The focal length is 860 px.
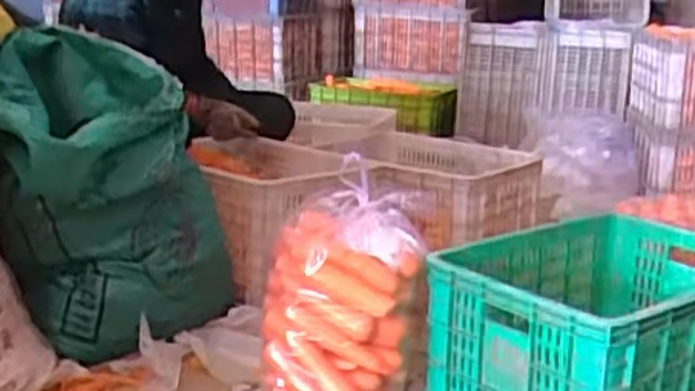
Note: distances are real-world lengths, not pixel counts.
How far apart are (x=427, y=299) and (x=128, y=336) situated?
52.8 centimetres

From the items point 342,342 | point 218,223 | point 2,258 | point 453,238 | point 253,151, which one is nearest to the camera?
point 342,342

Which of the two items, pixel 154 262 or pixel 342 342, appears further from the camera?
pixel 154 262

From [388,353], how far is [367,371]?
4.1 cm

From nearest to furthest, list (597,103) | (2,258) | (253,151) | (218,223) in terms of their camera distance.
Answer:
(2,258), (218,223), (253,151), (597,103)

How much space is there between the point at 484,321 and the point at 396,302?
0.129m

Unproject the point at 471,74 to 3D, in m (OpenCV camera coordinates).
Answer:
(0.422, -0.411, 2.895)

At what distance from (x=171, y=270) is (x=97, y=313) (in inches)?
5.45

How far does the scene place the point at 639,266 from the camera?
4.988 feet

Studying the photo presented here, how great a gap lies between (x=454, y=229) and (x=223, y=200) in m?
0.515

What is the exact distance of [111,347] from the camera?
147.9 centimetres

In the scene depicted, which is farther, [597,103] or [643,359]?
[597,103]

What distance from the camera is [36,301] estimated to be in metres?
1.484

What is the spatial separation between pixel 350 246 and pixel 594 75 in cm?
180.1

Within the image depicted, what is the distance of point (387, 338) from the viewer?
1.248 metres

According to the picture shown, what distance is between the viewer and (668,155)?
2340 mm

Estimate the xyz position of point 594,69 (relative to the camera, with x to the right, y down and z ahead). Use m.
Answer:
(0.819, -0.417, 2.809)

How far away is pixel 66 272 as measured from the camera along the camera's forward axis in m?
1.461

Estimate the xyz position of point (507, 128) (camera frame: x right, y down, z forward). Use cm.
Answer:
(53.9, -22.8, 287.7)

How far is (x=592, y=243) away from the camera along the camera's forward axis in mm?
1517

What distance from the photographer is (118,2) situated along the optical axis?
2.077m

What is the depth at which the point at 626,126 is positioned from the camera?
263.8 cm

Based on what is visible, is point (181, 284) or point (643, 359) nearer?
point (643, 359)
